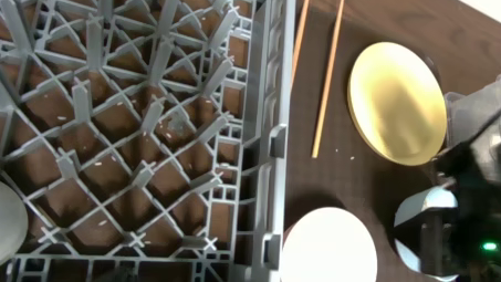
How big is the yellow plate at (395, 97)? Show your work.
True size ≈ 18.1 cm
Opposite edges: (376, 45), (416, 164)
Size in pixels = sqrt((416 - 376)^2 + (164 - 45)^2) = 126 px
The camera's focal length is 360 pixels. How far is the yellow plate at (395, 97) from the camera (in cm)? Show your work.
Depth = focal length * true size / size in pixels = 360 * 18.1 / 126 = 51.7 cm
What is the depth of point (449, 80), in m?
0.618
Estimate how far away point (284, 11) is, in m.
0.352
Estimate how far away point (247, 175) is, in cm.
37.5
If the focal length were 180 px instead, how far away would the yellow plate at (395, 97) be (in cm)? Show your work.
Depth = focal length * true size / size in pixels = 180 * 18.1 / 126 = 25.9 cm
